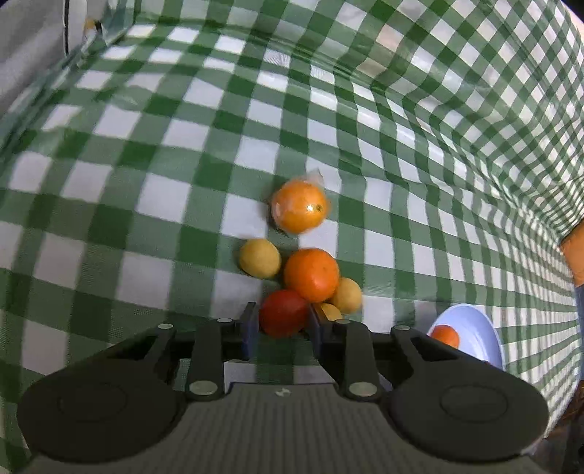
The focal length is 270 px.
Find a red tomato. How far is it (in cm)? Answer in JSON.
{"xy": [284, 313], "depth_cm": 14.4}
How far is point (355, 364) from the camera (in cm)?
7.0
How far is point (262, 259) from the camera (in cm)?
17.2
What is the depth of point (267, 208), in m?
0.20
